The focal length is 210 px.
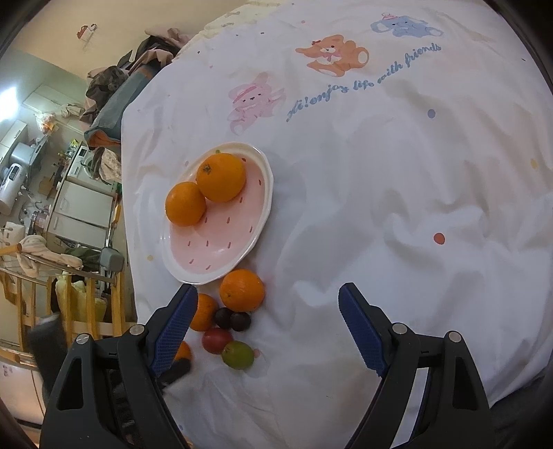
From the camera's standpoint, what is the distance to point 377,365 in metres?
0.061

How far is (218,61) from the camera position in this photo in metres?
0.411

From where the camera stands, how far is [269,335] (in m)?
0.188

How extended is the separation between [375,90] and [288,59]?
7.39 inches

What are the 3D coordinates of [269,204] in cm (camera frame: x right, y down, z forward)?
(0.1, -2.5, 21.1)

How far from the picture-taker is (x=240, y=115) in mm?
315

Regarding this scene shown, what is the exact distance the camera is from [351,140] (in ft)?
0.622

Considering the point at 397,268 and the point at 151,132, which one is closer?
the point at 397,268

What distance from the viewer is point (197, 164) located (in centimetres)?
31.0

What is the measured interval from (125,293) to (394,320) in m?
1.785

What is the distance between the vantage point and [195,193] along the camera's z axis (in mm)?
266

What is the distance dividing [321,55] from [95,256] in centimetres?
247.3

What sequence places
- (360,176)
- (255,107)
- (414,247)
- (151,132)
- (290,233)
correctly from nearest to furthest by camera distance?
1. (414,247)
2. (360,176)
3. (290,233)
4. (255,107)
5. (151,132)

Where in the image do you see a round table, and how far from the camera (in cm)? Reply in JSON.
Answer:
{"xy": [415, 173], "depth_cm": 15.1}

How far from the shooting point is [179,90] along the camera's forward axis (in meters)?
0.480

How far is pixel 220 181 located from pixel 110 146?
18.13 inches

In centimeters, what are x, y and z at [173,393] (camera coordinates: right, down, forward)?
(-12.9, 22.3, 20.4)

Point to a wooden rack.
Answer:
(52, 311)

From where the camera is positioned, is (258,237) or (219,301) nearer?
(258,237)
